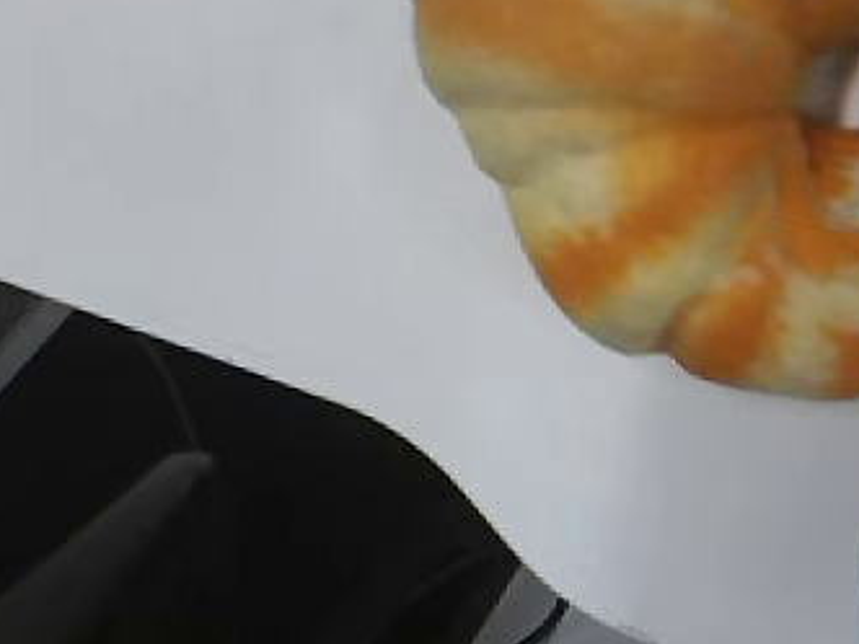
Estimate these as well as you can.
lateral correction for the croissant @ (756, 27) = Right.
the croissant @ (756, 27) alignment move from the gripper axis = Right by 2.6 centimetres and up by 3.8 centimetres.
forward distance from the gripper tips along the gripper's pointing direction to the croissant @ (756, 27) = 5.7 centimetres.
